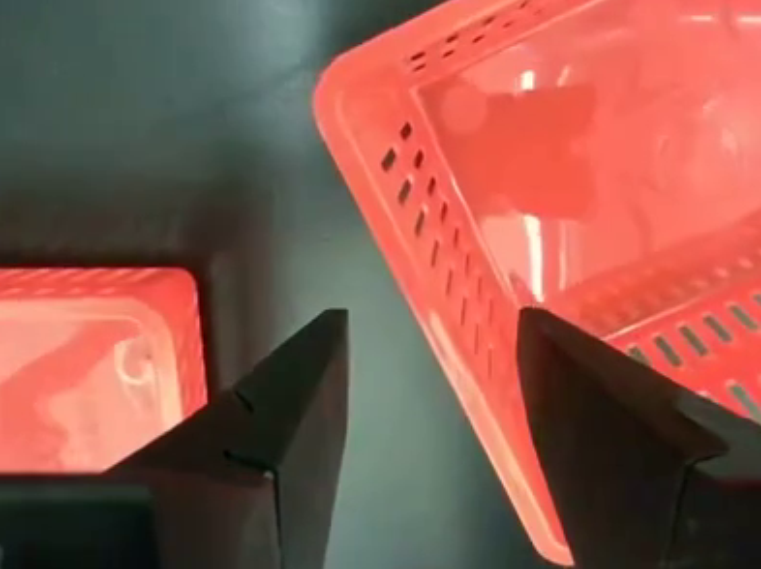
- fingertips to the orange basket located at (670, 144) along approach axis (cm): 6.7
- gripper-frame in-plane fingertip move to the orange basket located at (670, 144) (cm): right by 6.2, up by 2.0
